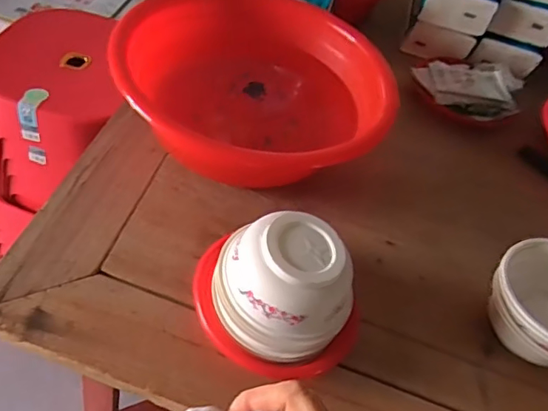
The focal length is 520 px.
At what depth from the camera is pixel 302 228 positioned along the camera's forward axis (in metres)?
0.412

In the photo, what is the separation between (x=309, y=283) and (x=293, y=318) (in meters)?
0.029

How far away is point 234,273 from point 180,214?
130 mm

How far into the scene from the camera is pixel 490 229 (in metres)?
0.603

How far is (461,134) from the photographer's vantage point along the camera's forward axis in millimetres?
700

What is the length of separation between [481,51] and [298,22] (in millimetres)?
302

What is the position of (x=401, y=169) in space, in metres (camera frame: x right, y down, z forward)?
(0.142, -0.041, 0.607)

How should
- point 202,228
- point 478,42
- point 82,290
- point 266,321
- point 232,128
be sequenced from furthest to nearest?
point 478,42 → point 232,128 → point 202,228 → point 82,290 → point 266,321

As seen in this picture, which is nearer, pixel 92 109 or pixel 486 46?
pixel 92 109

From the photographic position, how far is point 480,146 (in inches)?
27.51

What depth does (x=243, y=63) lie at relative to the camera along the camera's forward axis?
63.4cm

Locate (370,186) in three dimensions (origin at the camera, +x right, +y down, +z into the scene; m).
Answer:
(0.104, -0.021, 0.584)

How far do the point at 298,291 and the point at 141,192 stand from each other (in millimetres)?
214

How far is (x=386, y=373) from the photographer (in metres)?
0.460

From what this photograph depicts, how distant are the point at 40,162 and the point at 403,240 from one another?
0.551 meters

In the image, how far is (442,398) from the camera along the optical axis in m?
0.463

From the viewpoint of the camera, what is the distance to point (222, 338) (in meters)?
0.424

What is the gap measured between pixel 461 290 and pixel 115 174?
0.367 meters

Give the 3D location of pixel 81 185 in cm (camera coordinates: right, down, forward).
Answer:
(-19.5, -2.0, 50.6)

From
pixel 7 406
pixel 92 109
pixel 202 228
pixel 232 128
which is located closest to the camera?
pixel 202 228

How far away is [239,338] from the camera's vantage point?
0.416 meters

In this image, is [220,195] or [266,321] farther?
[220,195]
